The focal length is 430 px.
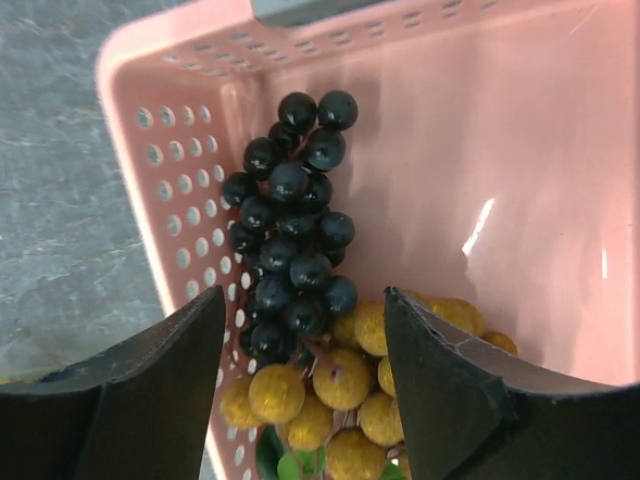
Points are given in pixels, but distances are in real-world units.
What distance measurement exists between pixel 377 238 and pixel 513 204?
0.225 ft

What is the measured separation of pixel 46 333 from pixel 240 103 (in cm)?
23.4

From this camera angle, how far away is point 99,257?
278 mm

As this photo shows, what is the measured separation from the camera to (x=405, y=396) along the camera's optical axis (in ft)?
0.384

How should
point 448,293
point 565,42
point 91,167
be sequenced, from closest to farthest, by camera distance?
point 565,42
point 448,293
point 91,167

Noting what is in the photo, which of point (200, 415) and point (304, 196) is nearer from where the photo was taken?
point (200, 415)

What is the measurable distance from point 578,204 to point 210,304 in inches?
6.96

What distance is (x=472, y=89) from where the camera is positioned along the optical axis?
0.199 m

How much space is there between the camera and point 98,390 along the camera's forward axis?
0.061 metres

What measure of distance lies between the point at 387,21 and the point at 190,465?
0.543 ft

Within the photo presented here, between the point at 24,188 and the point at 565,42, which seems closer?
the point at 565,42

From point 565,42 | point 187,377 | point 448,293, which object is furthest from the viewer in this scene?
point 448,293

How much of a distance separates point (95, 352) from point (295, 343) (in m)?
0.195

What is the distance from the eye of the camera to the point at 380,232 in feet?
0.746

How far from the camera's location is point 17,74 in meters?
0.252

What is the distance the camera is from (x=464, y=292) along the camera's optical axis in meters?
0.227

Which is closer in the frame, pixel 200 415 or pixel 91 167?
pixel 200 415

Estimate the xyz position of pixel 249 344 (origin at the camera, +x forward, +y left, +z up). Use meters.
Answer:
(0.205, 0.035, -0.051)

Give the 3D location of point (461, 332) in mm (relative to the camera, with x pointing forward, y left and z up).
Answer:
(102, -34, -22)

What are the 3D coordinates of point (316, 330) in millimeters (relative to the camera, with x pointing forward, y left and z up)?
(184, 1, -39)

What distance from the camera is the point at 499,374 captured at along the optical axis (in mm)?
75

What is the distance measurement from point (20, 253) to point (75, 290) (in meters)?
0.049

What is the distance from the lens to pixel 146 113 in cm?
16.8
